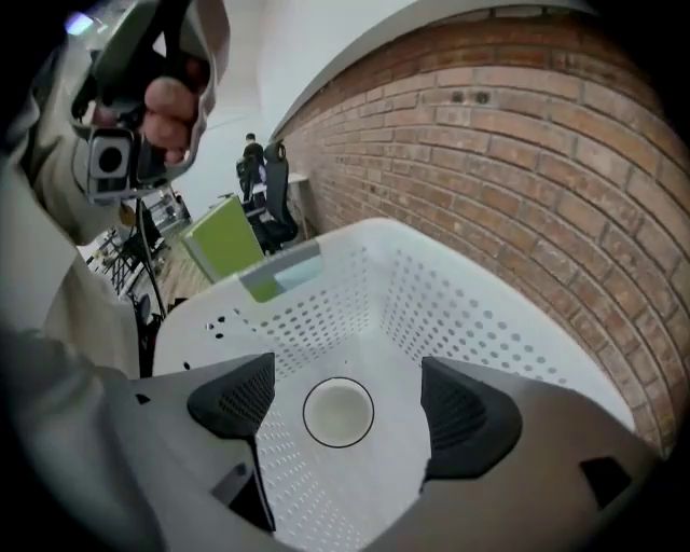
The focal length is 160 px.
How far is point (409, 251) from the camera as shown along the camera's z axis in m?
0.164

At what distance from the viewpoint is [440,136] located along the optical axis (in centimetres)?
34.3

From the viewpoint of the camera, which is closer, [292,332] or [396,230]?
[396,230]

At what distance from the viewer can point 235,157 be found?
7.288 feet

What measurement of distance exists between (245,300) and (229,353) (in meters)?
0.075

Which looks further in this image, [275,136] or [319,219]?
[275,136]

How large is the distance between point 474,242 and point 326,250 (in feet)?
1.515

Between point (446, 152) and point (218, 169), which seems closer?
point (446, 152)

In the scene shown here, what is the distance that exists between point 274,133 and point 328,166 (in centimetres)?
205.7

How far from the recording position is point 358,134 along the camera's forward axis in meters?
0.650

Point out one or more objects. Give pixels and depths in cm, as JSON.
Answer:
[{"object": "white perforated basket", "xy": [431, 290], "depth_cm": 15.5}, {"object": "green panel", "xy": [225, 243], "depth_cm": 24.1}]

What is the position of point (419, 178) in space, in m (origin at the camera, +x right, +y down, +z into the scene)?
(0.259, -0.339, 0.482)

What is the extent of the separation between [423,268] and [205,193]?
12.096 ft

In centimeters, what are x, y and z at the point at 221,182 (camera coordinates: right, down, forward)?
(-224.0, -172.1, 231.5)

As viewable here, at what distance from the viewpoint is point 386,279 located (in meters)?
0.218

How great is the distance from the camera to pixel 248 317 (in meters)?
0.152

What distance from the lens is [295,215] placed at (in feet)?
7.303

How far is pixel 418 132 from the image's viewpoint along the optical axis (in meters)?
0.394
